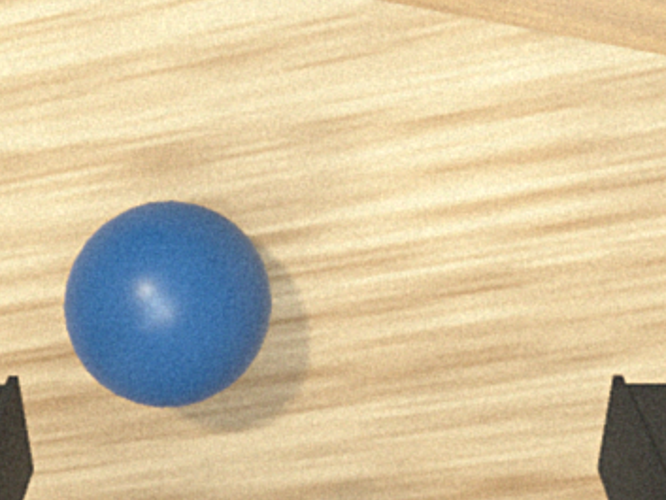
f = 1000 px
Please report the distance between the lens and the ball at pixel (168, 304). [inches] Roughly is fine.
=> 7
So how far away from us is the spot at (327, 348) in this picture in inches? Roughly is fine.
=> 9
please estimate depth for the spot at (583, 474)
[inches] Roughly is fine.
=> 9
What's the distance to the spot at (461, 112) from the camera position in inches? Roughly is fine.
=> 8
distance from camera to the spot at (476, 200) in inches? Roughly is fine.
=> 9
